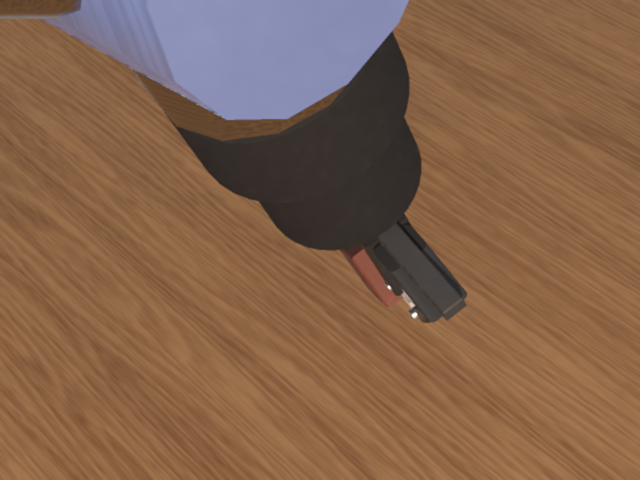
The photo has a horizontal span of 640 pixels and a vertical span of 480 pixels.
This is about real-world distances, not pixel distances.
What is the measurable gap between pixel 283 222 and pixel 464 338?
0.257 meters

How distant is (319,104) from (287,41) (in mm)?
56

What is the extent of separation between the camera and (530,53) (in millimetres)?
915

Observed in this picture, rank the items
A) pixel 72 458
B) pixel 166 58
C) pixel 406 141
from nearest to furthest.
pixel 166 58, pixel 406 141, pixel 72 458

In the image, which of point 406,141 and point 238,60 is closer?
point 238,60

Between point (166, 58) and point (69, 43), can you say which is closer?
point (166, 58)

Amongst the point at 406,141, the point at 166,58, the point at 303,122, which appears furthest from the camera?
the point at 406,141

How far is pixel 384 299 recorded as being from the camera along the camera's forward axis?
52.2 centimetres

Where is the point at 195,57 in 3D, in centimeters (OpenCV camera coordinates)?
(-2.8, -4.1, 31.5)

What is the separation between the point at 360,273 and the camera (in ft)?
1.721

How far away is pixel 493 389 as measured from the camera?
67.1 cm

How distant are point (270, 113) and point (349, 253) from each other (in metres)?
0.183

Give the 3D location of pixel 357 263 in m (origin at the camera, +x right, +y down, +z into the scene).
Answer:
(0.014, 0.009, 0.516)

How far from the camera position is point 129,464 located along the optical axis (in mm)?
642

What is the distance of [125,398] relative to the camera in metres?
0.676

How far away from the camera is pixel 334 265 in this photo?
0.750 m

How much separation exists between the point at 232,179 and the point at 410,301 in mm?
105

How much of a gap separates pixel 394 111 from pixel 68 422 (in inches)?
12.09

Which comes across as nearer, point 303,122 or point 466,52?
point 303,122

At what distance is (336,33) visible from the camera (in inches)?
13.67

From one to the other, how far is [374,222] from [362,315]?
0.260 metres

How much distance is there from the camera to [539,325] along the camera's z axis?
0.706 m

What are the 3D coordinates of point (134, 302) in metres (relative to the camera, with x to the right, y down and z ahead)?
(-0.096, 0.032, 0.732)
